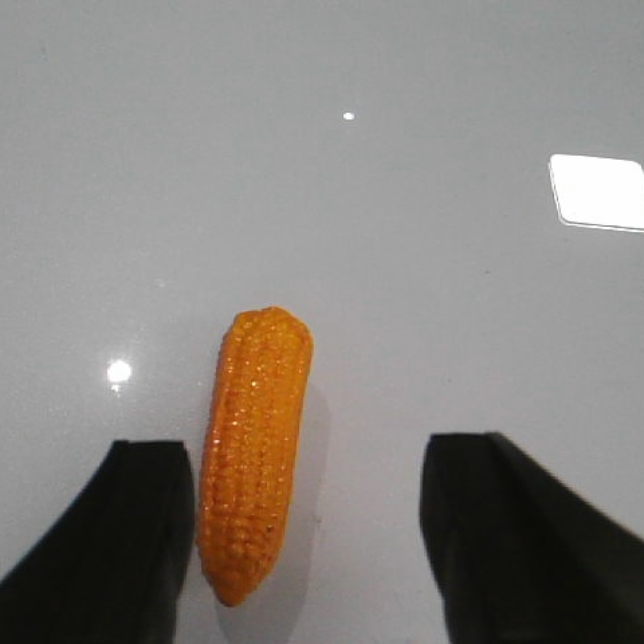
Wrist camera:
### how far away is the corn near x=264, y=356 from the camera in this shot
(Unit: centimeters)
30.9 centimeters.

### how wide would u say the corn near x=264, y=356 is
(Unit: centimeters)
3.9 centimeters.

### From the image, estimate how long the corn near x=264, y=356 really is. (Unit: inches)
5.3 inches.

